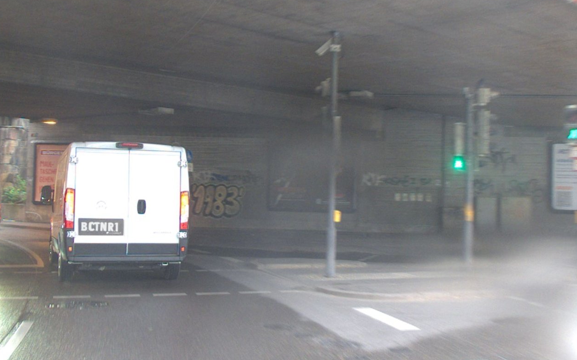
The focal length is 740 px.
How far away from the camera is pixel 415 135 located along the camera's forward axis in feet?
103

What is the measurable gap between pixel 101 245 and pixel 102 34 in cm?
508

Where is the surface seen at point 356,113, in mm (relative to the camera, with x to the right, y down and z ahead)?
(2758, -2612, 30673)

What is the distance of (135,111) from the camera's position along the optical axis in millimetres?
27304

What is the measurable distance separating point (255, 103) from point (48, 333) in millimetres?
19841

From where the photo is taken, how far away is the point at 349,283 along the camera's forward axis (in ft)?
38.4

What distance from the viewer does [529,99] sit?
73.9 feet

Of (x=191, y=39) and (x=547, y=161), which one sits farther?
(x=547, y=161)

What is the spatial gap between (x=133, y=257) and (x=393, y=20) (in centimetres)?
570

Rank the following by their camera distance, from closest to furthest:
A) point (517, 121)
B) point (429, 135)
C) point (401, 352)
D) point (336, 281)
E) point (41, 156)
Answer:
point (401, 352) < point (336, 281) < point (517, 121) < point (429, 135) < point (41, 156)

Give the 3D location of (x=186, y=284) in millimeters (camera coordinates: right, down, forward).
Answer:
(-1627, 1595, 11852)

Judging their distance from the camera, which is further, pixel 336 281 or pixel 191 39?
pixel 191 39

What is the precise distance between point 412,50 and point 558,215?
677 inches

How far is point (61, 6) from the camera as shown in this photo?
12.4m

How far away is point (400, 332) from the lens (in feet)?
25.8

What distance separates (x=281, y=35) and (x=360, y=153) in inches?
707

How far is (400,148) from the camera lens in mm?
31496

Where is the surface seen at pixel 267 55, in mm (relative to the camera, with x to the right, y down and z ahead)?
(-458, -2597, 16338)

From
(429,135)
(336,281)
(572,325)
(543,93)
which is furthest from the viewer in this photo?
(429,135)

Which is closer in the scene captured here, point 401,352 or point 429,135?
point 401,352

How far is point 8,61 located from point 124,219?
1113cm

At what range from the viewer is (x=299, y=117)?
1124 inches

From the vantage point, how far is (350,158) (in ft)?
104
